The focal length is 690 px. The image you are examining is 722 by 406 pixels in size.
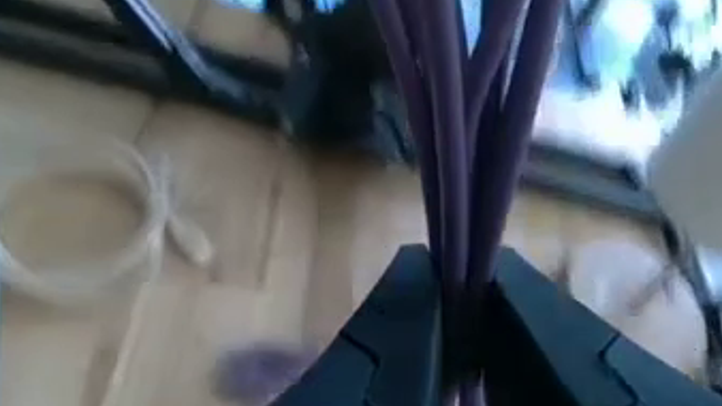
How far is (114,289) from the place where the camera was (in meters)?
0.52

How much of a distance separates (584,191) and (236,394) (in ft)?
1.39

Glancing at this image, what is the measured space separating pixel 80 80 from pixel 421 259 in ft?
2.00

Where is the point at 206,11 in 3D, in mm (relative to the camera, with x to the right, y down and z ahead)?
(-168, -209, 751)

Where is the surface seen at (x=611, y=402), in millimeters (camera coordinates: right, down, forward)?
(22, 18, 61)

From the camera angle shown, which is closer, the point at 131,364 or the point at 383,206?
the point at 131,364

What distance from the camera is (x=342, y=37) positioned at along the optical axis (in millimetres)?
600

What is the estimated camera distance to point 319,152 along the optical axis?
0.67 meters

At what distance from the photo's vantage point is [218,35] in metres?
0.73

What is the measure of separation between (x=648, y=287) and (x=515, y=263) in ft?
1.82

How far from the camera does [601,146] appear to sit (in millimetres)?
790

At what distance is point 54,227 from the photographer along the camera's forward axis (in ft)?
1.76

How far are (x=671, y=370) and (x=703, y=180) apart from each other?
440 mm

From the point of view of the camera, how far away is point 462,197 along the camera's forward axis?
0.09 metres

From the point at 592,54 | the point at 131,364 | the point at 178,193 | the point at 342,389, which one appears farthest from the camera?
the point at 592,54

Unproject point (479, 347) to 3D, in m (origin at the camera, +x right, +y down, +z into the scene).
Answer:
(0.016, 0.019, 0.093)

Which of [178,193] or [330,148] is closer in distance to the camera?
[178,193]

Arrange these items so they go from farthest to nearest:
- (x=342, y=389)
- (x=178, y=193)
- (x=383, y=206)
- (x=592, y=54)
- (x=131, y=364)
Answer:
(x=592, y=54)
(x=383, y=206)
(x=178, y=193)
(x=131, y=364)
(x=342, y=389)

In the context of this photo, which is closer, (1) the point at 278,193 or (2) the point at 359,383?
(2) the point at 359,383

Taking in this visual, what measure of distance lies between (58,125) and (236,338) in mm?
247

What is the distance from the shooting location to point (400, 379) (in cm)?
6.6

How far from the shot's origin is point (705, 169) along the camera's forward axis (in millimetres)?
453
